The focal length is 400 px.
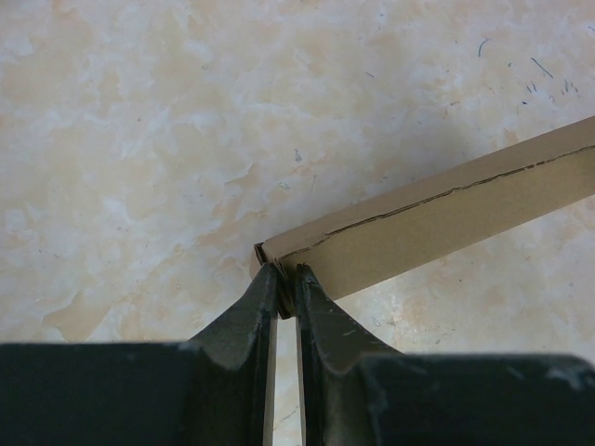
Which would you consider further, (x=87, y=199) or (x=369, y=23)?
(x=369, y=23)

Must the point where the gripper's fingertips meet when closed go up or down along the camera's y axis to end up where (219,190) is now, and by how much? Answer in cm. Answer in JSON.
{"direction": "up", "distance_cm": 4.2}

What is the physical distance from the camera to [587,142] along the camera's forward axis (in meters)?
0.186

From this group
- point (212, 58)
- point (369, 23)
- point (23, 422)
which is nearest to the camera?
point (23, 422)

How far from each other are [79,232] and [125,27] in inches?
6.28

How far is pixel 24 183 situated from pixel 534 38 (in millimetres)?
421

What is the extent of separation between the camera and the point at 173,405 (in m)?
0.041

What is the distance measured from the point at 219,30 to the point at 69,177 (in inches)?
6.24

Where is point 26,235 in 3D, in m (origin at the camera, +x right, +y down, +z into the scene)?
(-0.183, 0.008, 0.264)

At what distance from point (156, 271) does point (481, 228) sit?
0.203 m

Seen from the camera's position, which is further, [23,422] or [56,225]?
[56,225]

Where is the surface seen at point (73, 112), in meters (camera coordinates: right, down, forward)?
(-0.161, -0.079, 0.283)

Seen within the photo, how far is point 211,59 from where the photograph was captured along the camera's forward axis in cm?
30.5

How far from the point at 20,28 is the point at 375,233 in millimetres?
307

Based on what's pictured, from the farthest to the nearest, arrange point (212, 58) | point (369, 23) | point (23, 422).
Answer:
point (369, 23)
point (212, 58)
point (23, 422)

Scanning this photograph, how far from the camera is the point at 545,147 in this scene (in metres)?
0.190

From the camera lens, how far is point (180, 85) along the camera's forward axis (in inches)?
11.72

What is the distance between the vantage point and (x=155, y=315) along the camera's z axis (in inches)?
10.50

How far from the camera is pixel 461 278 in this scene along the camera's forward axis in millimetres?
300

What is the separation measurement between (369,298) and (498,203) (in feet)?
0.432

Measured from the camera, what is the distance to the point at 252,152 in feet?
0.970

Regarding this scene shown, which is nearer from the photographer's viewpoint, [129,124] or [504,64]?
[129,124]

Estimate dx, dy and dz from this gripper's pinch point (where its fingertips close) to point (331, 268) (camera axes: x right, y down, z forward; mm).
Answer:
(17, -2, 8)

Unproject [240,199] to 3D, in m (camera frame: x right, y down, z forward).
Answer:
(-0.041, -0.017, 0.288)

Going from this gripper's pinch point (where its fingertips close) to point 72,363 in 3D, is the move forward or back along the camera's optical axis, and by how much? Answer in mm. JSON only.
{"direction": "back", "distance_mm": 117}

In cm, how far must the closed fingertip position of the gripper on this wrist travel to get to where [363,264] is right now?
3.3

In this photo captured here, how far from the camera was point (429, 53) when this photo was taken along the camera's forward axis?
1.085 ft
